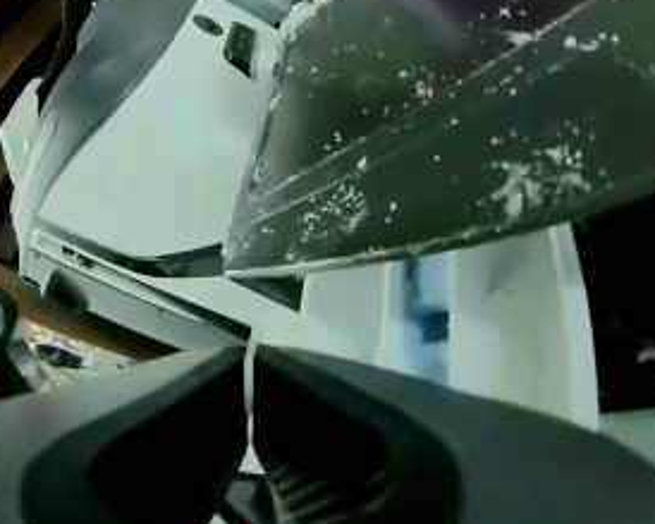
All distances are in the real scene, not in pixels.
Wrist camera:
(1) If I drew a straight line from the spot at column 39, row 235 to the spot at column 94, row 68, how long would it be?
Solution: 29.7 cm
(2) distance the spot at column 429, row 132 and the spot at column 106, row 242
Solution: 50.0 cm
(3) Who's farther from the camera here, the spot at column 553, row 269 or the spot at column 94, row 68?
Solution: the spot at column 94, row 68
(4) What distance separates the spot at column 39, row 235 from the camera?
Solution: 46.0 cm
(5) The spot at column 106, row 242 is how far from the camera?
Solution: 47.5 cm
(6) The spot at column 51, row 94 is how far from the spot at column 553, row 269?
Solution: 53.6 cm
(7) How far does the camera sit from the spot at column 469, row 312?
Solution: 16.3 cm
